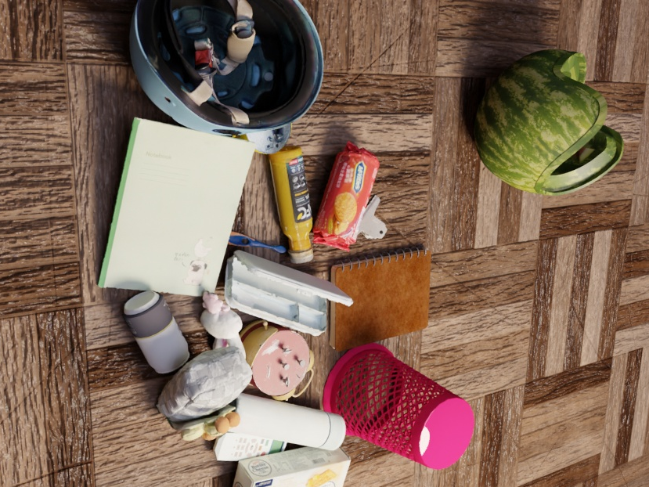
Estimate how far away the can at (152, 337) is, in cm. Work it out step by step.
Edge pixels: (136, 294), (176, 370)
Physical size parallel to the image plane ≈ 12.8 cm
Size in pixels = √((176 - 136)² + (370 - 294)²) = 86 px
Focal length ≈ 720 px
Distance from the camera = focal length · physical size / size in pixels = 720 · 12.8 / 86 = 107.2 cm
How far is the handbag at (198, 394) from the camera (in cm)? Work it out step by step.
Edge pixels: (167, 420), (244, 353)
Physical size parallel to the image plane ≈ 15.3 cm
Size in pixels = √((244 - 167)² + (420 - 353)²) = 102 px
Distance from the camera = focal length · physical size / size in pixels = 720 · 15.3 / 102 = 108.0 cm
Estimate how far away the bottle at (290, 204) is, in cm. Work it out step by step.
Edge pixels: (285, 146), (304, 262)
Physical size parallel to the image plane ≈ 19.0 cm
Size in pixels = √((304 - 285)² + (262 - 146)²) = 118 px
Distance from the camera = focal length · physical size / size in pixels = 720 · 19.0 / 118 = 115.9 cm
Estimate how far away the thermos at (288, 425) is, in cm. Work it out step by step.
Edge pixels: (235, 411), (345, 432)
Physical size parallel to the image plane ≈ 19.1 cm
Size in pixels = √((345 - 235)² + (432 - 411)²) = 112 px
Distance from the camera = focal length · physical size / size in pixels = 720 · 19.1 / 112 = 122.8 cm
